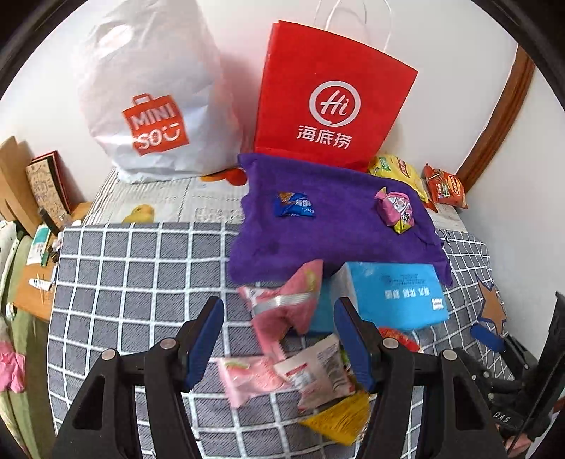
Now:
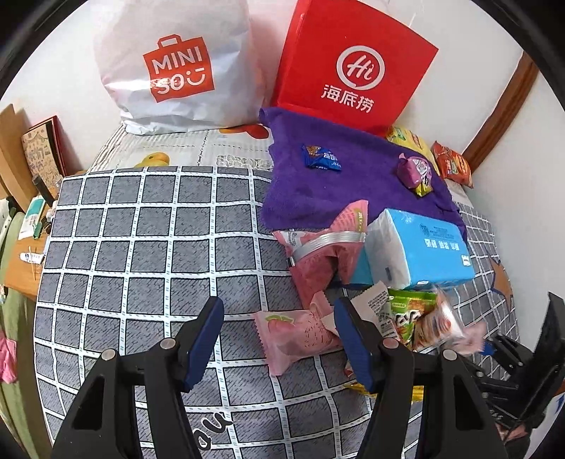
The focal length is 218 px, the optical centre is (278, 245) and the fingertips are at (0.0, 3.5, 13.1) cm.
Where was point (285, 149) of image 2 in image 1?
[254, 202]
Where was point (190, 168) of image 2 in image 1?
[170, 225]
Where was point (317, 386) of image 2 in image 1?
[271, 418]
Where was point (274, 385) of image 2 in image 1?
[233, 414]
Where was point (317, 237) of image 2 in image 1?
[271, 298]
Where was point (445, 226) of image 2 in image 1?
[416, 270]
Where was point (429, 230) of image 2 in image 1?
[393, 280]
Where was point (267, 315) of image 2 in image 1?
[226, 361]
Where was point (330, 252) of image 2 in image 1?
[280, 313]
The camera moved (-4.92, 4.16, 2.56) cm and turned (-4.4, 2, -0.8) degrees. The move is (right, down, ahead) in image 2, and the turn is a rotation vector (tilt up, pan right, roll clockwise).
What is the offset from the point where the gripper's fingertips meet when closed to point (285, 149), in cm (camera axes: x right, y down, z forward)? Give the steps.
Same point in image 1: (254, 202)
Lens distortion: small
Without the rotation = (254, 202) rotated by (4.4, -2, 0.8) degrees = (246, 184)
Disparity in x = 246 - 285 = -39 px
Pixels from centre = 246 - 278 = -32 px
Depth = (focal length * move right - pixels from centre * move ahead) / disparity = (218 * (-4.92) - (-32) * 2.56) / (-39) = (-1072.56 - (-81.92)) / (-39) = -990.64 / (-39) = 25.4 cm
Right of the camera: about 0.8 cm
Down from the camera: about -12.0 cm
From the fingertips = (right, down, depth) - fingertips = (0.8, -12.0, 25.4) - (0.0, 3.5, 13.1) = (0.8, -15.5, 12.3) cm
Is that point where the fingertips would close? no
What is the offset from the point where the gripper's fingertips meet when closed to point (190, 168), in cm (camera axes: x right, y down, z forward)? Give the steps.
Same point in image 1: (170, 225)
Lens distortion: too large to triangulate
Depth by eye: about 23.1 cm
Right of the camera: about -10.4 cm
Down from the camera: about -9.1 cm
From the fingertips = (right, down, depth) - fingertips = (-10.4, -9.1, 23.1) - (0.0, 3.5, 13.1) = (-10.4, -12.6, 10.0) cm
Is that point where the fingertips would close? no
